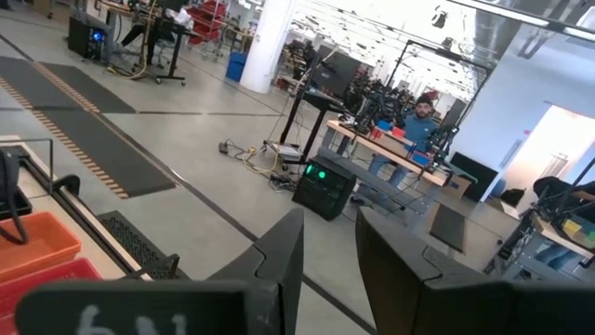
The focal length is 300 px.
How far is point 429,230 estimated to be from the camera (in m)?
3.533

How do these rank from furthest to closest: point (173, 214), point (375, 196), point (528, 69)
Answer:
point (528, 69), point (375, 196), point (173, 214)

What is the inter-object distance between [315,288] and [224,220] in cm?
90.1

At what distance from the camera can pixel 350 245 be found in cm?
281.9

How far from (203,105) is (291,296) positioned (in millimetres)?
5251

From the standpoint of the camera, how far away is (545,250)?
2.605 metres

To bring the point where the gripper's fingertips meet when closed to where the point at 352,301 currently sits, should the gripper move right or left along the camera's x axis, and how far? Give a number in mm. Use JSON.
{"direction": "right", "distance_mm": 360}

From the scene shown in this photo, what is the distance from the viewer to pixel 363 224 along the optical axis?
9.5cm

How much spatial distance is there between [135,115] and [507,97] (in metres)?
5.400

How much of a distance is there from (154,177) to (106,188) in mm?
432

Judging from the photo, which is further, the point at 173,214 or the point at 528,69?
the point at 528,69

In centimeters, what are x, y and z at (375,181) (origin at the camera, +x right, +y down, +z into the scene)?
(80.4, 12.8, 326.7)

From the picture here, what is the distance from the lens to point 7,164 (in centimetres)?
39.5

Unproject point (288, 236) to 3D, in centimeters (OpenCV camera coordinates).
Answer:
(-0.3, 1.7, 7.8)

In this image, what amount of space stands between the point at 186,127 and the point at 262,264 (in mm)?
4156

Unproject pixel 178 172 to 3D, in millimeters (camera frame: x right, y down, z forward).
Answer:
(-1157, 24, 2838)

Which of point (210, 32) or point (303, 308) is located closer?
point (303, 308)

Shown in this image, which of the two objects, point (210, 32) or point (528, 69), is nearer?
point (528, 69)

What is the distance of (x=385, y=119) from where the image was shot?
9.714 ft

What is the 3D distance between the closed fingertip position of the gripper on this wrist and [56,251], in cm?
65.6

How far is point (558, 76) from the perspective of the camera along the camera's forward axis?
14.685 ft

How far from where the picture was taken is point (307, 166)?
10.457ft

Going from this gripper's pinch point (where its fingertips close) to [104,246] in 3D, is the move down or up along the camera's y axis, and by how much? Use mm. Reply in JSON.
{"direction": "down", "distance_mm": 147}

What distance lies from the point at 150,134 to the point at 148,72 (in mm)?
2382

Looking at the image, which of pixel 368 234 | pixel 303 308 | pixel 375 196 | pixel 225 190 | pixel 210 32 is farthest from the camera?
pixel 210 32

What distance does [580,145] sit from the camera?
14.889 feet

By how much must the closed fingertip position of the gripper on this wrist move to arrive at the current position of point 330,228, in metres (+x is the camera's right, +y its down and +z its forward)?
(0.280, 0.552, 2.850)
